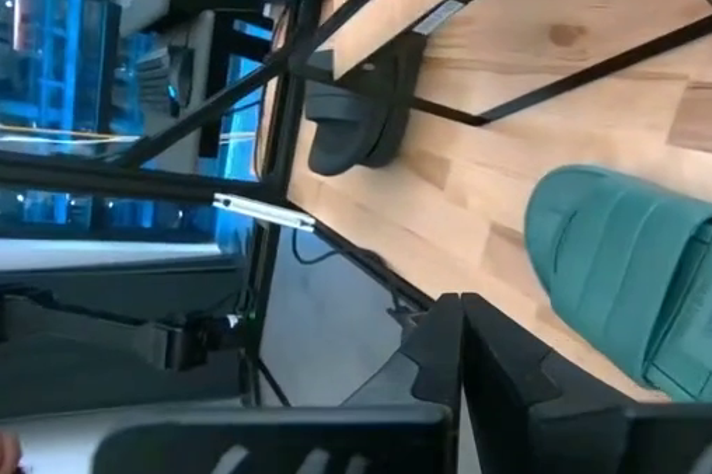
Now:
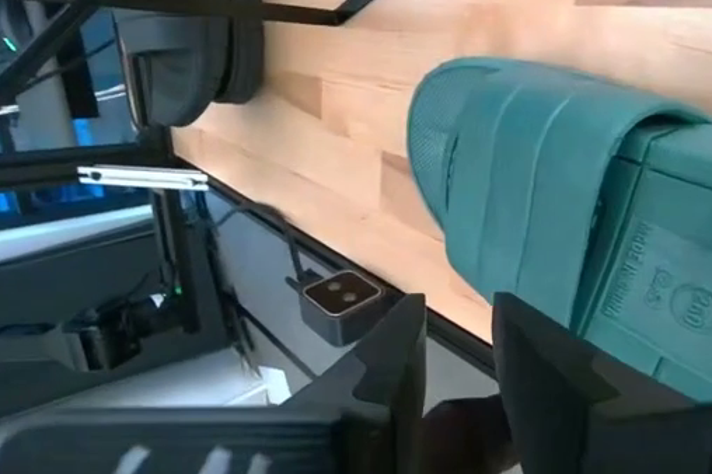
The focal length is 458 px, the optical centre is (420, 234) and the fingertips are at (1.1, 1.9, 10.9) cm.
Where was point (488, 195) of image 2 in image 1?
[594, 256]
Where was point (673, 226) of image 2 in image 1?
out of view
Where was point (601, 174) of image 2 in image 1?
[683, 246]
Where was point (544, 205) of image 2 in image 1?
[639, 263]
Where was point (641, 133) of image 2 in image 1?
[709, 226]
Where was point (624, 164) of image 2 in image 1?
[696, 243]
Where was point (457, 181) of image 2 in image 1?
[567, 250]
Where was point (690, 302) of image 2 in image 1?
out of view
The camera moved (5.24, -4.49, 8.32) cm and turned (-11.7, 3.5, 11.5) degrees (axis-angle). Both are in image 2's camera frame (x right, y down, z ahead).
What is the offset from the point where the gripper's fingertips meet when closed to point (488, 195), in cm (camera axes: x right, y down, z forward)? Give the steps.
Same point in image 1: (594, 256)
Lens distortion: small
Corrected for the turn = (594, 256) rotated by (11.7, -3.5, -11.5) degrees = (557, 130)
Parallax in x = 557 - 488 = 69 px
Pixels from centre = 557 - 420 = 137 px
Depth = (focal length * move right - pixels from centre * move ahead) / parallax = (458 * 5.24 - 137 * 8.32) / 69 = (2399.92 - 1139.84) / 69 = 1260.08 / 69 = 18.3 cm
Right of the camera = (x - centre x) * depth / focal length = (488 - 420) * 18.3 / 458 = 2.7 cm
Down from the camera = (y - centre y) * depth / focal length = (195 - 234) * 18.3 / 458 = -1.6 cm
Offset = (right, down, depth) - fingertips = (2.7, -1.6, 18.3) - (1.1, 1.9, 10.9) = (1.6, -3.5, 7.4) cm
Between the fingers? no
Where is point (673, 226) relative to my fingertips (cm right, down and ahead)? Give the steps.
Same point in image 1: out of view, so can't triangulate
Depth by eye ≈ 13.0 cm
Right of the camera = (x - centre x) * depth / focal length = (673 - 420) * 13.0 / 458 = 7.2 cm
Down from the camera = (y - centre y) * depth / focal length = (226 - 234) * 13.0 / 458 = -0.2 cm
Offset = (right, down, depth) - fingertips = (7.2, -0.2, 13.0) - (1.1, 1.9, 10.9) = (6.1, -2.1, 2.1) cm
Between the fingers? no
